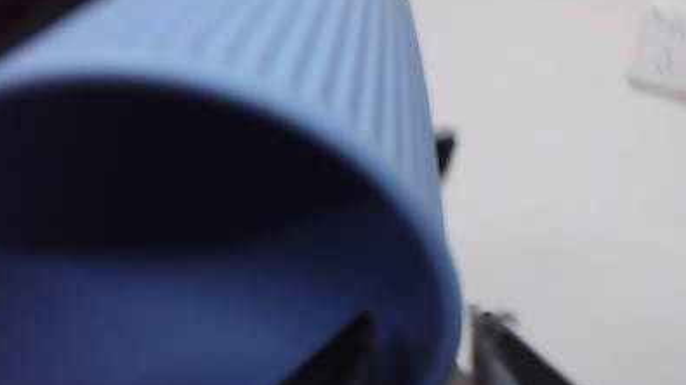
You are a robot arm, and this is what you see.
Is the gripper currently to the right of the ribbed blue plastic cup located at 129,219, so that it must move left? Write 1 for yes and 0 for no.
1
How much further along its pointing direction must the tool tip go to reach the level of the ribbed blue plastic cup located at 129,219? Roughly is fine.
Approximately 3 cm.
